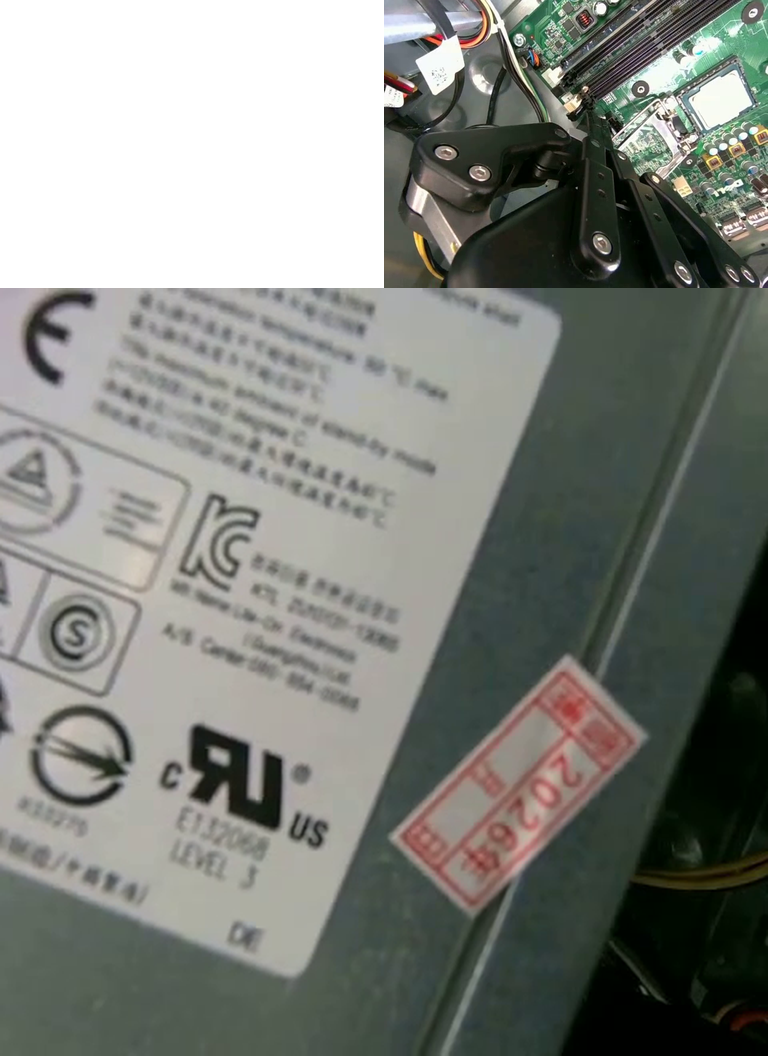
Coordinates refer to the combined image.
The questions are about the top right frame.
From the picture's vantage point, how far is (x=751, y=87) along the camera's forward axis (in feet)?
0.522

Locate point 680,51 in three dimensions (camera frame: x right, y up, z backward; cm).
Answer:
(6.7, 5.8, -15.0)

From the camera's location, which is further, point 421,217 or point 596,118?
point 596,118

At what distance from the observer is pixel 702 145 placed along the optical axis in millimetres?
183

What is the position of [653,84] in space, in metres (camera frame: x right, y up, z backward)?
(0.053, 0.040, -0.161)

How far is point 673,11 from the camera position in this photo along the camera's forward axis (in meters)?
0.137

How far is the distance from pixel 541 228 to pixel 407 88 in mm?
96

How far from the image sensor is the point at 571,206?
0.267 ft

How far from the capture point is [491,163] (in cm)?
7.8

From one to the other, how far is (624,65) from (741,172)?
0.455 ft

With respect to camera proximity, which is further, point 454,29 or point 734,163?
point 734,163

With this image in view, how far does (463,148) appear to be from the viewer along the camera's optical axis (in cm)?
7.9

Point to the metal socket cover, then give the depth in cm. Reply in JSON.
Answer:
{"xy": [648, 135], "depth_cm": 18.1}

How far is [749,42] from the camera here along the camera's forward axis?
0.146 meters

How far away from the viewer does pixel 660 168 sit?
19.5cm

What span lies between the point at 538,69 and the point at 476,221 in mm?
113

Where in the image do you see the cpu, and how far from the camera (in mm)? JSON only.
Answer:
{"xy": [720, 98], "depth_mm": 157}

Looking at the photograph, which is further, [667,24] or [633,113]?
[633,113]

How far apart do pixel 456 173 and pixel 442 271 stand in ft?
0.360
